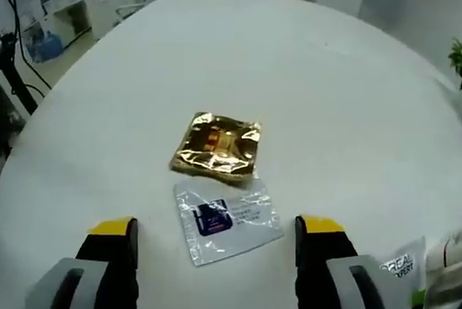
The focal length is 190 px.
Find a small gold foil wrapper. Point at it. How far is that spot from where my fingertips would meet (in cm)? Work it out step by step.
Where the fingertips would meet: at (207, 211), depth ~ 12.4 cm
Small gold foil wrapper: at (219, 146), depth ~ 15.7 cm
Forward = object depth - fingertip depth = 15.7 - 12.4 = 3.3 cm
Right of the fingertips ~ 0.9 cm
Down from the fingertips ~ -4.4 cm
Straight-line distance = sqrt(forward**2 + right**2 + down**2) = sqrt(3.3**2 + 0.9**2 + (-4.4)**2) = 5.6 cm
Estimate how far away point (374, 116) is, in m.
0.180
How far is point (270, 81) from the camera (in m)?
0.213
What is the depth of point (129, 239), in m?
0.082
